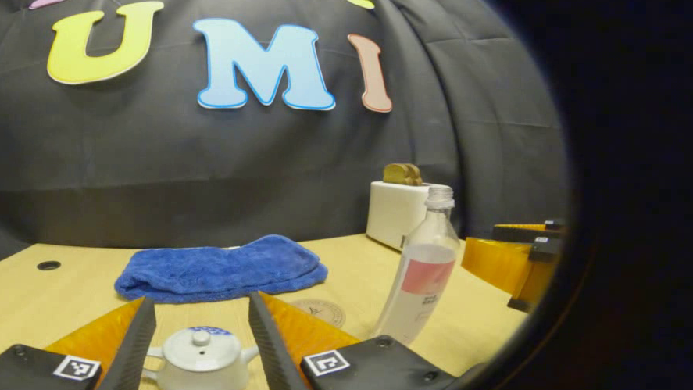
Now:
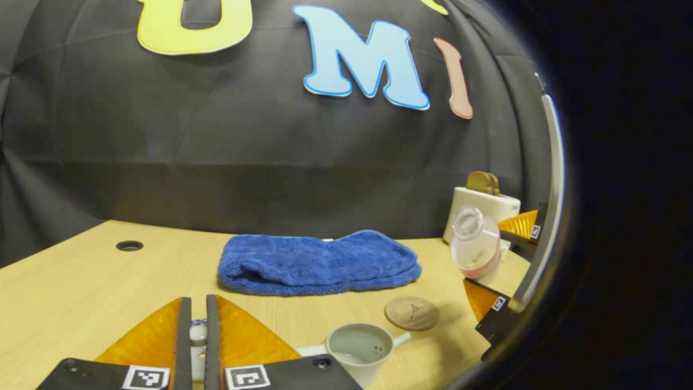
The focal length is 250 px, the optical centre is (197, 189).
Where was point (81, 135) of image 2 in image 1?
[2, 165]
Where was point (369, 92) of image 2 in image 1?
[266, 100]
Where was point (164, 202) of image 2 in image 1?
[79, 224]
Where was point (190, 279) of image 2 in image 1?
[94, 291]
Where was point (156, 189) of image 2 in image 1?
[70, 212]
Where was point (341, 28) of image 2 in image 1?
[241, 38]
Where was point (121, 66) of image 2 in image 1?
[33, 97]
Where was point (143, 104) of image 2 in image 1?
[52, 132]
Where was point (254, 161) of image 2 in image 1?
[153, 179]
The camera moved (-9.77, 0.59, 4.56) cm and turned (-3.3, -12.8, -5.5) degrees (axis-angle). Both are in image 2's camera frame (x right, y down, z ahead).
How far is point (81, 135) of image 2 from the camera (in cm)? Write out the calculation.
In image 1: (2, 165)
Lens distortion: too large to triangulate
Estimated depth ≈ 61.1 cm
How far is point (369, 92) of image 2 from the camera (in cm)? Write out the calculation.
In image 1: (266, 100)
Lens distortion: too large to triangulate
Estimated depth ≈ 47.1 cm
